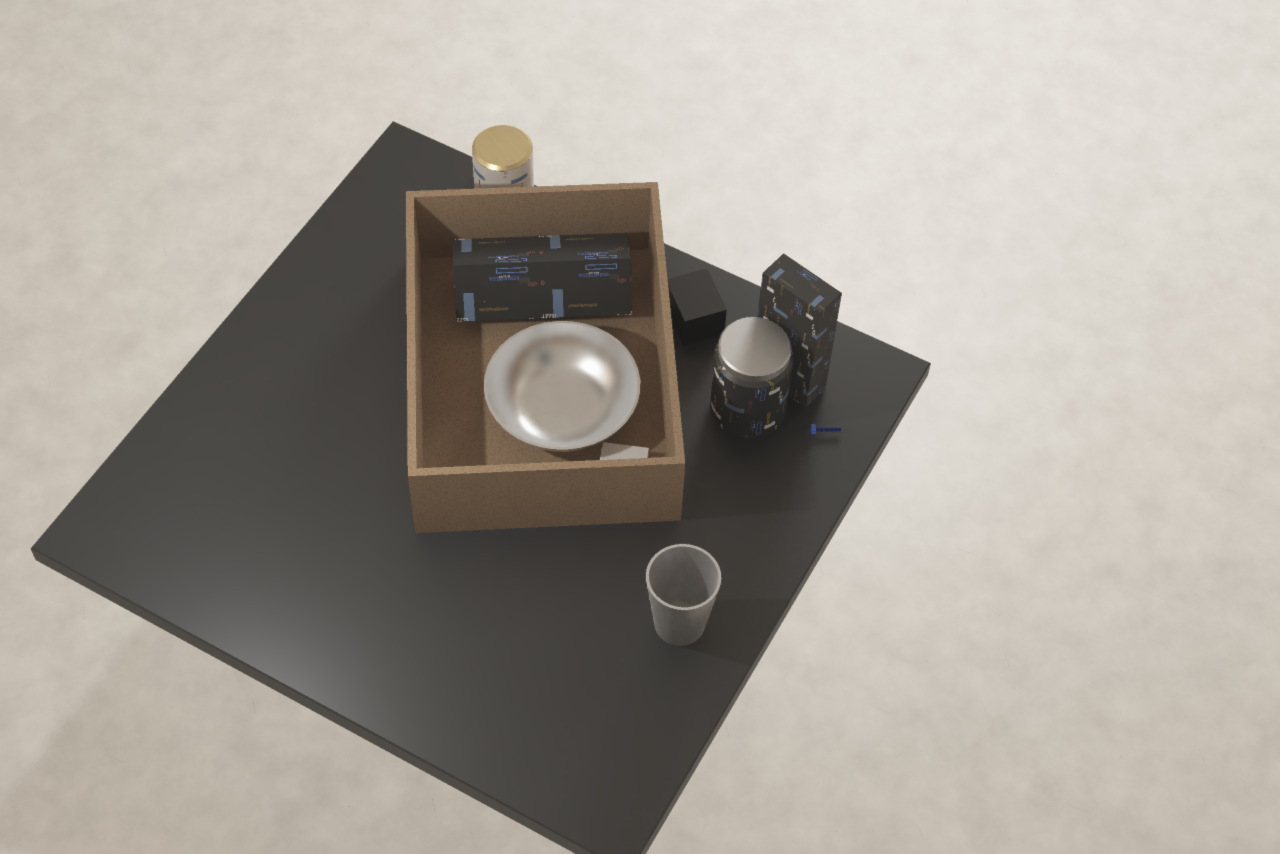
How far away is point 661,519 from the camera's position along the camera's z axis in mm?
2294

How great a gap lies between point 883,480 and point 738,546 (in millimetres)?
1128

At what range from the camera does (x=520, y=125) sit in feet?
12.422

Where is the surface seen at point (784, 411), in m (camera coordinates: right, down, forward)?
(0.168, -0.018, 2.357)

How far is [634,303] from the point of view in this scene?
8.083 ft

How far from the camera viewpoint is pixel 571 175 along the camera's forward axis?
3.721 metres

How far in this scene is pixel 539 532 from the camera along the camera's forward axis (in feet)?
7.497

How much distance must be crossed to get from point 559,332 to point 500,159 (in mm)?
231

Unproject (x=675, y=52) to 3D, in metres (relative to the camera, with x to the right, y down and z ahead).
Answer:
(0.068, -0.721, 3.899)

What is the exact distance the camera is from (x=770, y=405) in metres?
2.308

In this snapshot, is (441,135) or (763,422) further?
(441,135)

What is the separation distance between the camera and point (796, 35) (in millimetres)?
3931

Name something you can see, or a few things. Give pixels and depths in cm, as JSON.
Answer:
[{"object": "jar", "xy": [751, 377], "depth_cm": 226.0}, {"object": "box", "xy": [802, 322], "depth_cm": 227.1}]

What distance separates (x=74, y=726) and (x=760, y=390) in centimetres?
138.1

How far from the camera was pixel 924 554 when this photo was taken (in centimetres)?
329.2

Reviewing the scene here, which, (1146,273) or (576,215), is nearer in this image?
(576,215)

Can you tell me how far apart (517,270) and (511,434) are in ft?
0.684
